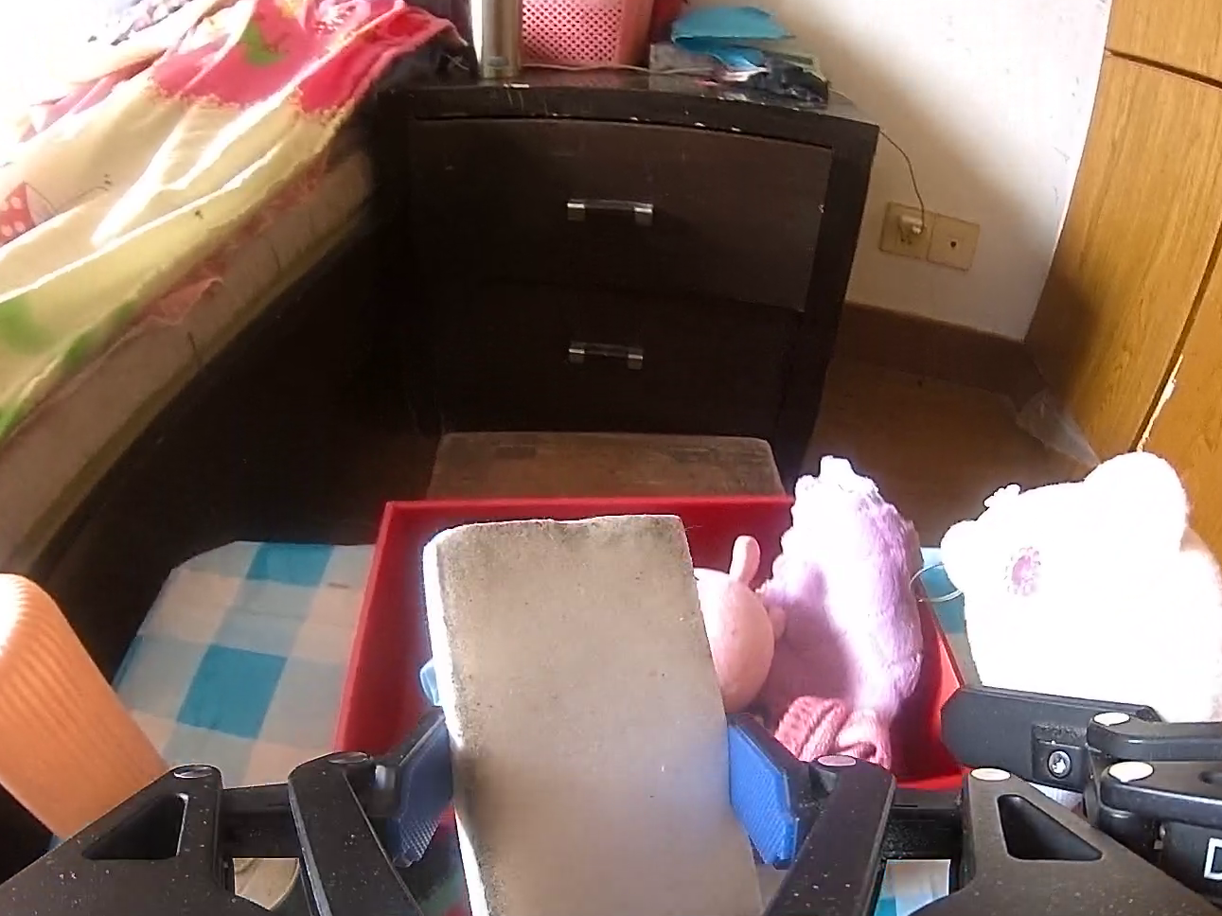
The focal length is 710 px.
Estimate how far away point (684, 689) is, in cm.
13.5
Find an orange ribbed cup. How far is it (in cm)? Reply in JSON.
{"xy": [7, 675], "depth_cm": 14.5}
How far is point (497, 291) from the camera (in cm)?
76.7
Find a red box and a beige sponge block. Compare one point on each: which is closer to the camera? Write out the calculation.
Red box: at (380, 709), depth ≈ 30.7 cm
Beige sponge block: at (569, 644), depth ≈ 13.2 cm
Compare the depths: 13.2 < 30.7
Closer: beige sponge block
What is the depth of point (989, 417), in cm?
105.4
